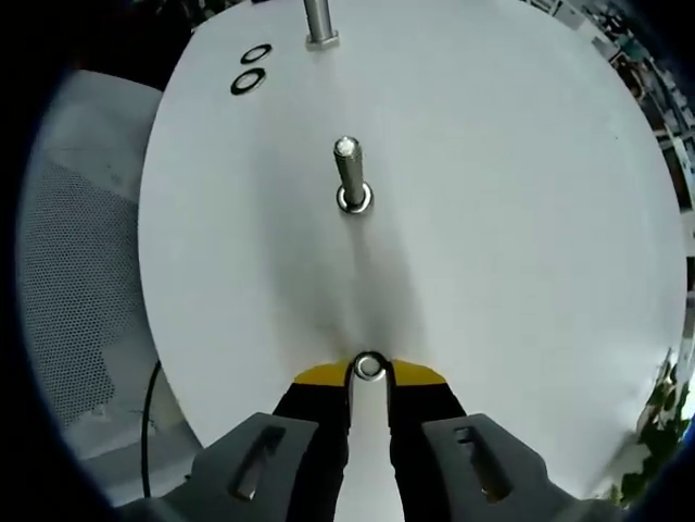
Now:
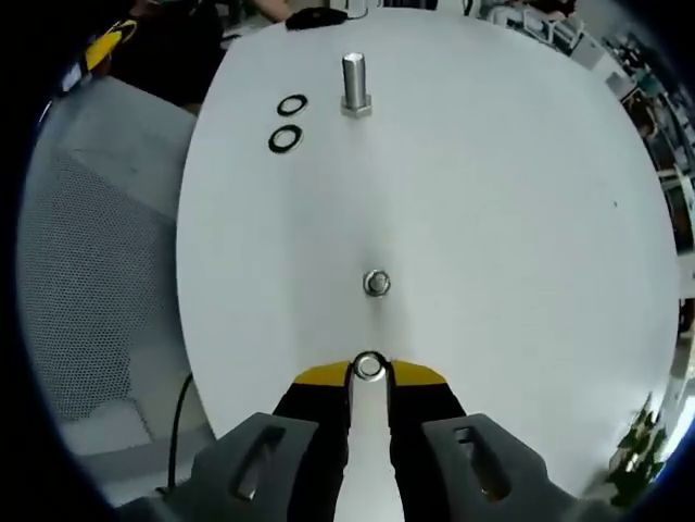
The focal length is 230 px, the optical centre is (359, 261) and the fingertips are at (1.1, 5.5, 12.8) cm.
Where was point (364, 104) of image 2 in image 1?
[330, 36]
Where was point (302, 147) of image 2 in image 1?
[265, 86]
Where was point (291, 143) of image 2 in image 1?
[253, 83]
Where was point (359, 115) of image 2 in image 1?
[325, 47]
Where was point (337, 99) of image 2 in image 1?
[301, 39]
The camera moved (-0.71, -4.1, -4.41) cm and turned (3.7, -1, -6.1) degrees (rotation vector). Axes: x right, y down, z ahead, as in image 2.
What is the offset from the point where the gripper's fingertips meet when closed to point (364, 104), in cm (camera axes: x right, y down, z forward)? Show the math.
Match in image 1: (330, 36)
Lens distortion: too large to triangulate
Depth ≈ 18.1 cm
Right of the camera ≈ 0.5 cm
Down from the camera ≈ -14.9 cm
From the fingertips = (right, down, depth) - fingertips = (0.5, -14.9, 18.1) - (1.1, 5.5, 12.8) = (-0.6, -20.4, 5.3) cm
Between the fingers? no
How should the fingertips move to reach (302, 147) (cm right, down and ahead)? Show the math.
Match in image 1: (265, 86)
Lens distortion: too large to triangulate
Depth ≈ 19.6 cm
Right of the camera ≈ -5.4 cm
Down from the camera ≈ -11.0 cm
From the fingertips = (right, down, depth) - fingertips = (-5.4, -11.0, 19.6) - (1.1, 5.5, 12.8) = (-6.5, -16.5, 6.8) cm
Between the fingers? no
